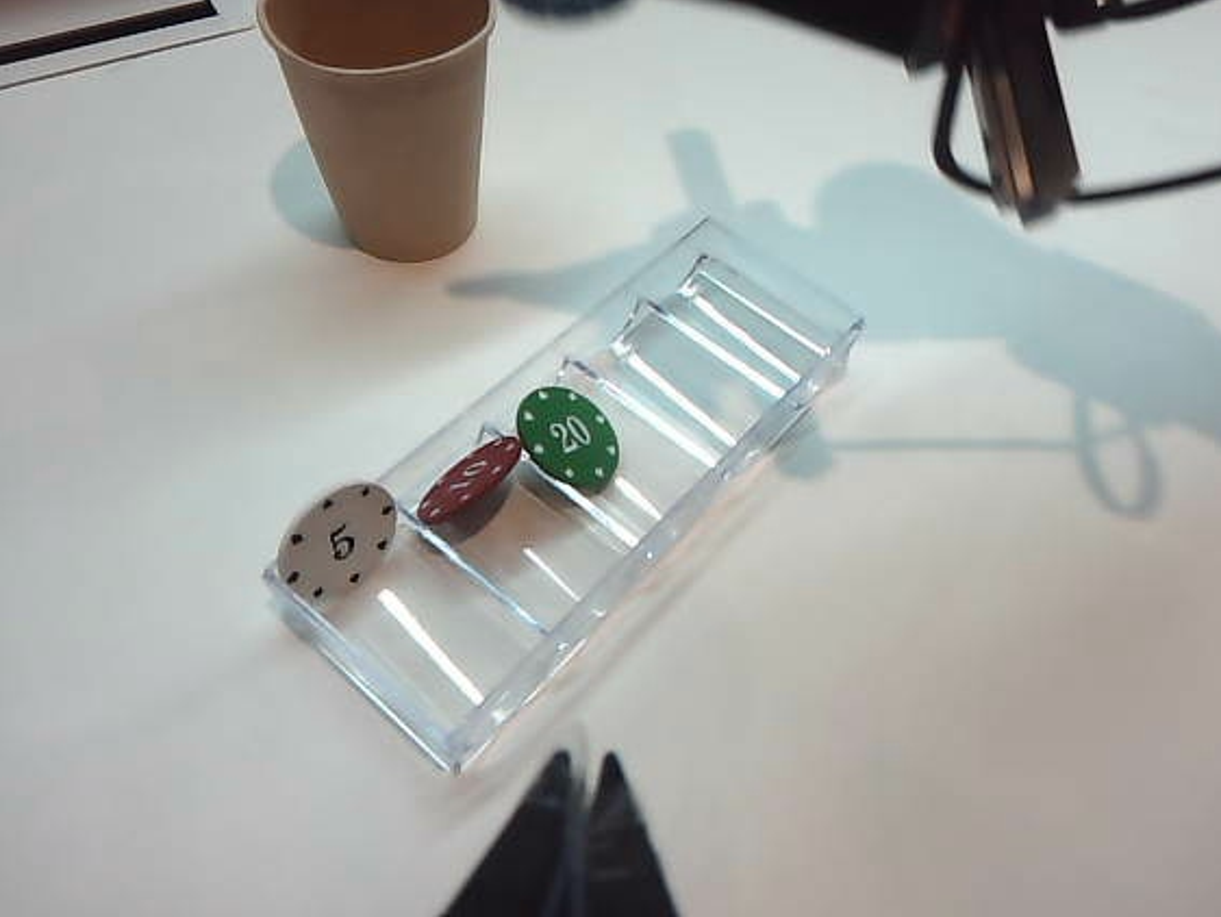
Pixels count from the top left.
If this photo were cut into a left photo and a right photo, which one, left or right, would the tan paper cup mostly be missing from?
right
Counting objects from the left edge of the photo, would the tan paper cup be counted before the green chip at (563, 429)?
yes
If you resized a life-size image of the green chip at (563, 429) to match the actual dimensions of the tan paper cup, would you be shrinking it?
no
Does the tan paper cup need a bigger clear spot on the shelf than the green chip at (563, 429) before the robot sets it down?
yes
